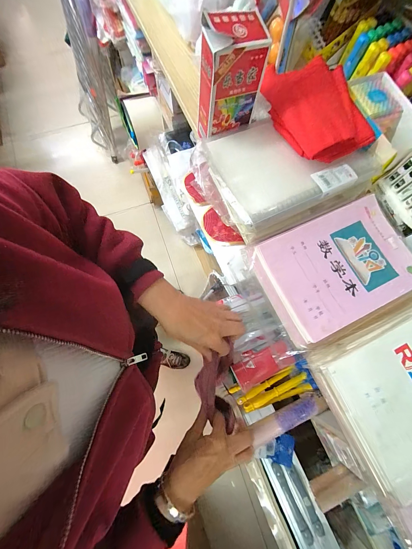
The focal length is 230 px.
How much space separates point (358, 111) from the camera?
0.44m

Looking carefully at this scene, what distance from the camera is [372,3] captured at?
0.51 meters

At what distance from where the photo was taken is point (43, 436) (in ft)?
0.55

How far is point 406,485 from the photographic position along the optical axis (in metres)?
0.30

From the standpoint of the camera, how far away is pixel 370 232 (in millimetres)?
443

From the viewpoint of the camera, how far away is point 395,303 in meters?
0.40

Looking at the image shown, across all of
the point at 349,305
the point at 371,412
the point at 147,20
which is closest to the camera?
the point at 371,412

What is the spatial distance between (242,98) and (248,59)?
0.06 metres

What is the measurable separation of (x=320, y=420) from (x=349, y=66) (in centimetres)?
84.0

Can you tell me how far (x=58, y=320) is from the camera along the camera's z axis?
18.8 cm

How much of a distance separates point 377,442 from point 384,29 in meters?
0.78

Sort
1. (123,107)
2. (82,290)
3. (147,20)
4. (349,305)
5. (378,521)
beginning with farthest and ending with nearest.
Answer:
(123,107)
(147,20)
(378,521)
(349,305)
(82,290)

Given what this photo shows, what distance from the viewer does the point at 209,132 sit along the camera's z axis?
0.45 meters

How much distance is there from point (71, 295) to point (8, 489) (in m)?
0.13

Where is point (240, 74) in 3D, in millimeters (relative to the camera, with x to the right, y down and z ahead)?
(55, -321, 378)

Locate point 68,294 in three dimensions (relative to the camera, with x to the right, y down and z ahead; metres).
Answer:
(-0.116, 0.017, 0.200)

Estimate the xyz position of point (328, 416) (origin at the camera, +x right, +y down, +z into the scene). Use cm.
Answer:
(30.9, 35.9, 59.4)

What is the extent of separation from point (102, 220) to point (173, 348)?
111.7 cm

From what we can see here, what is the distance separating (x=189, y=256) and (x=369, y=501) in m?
1.27

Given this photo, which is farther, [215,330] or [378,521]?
[378,521]

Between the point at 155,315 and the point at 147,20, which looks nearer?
the point at 155,315

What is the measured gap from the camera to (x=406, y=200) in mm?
456

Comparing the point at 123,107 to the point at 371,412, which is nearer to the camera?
the point at 371,412
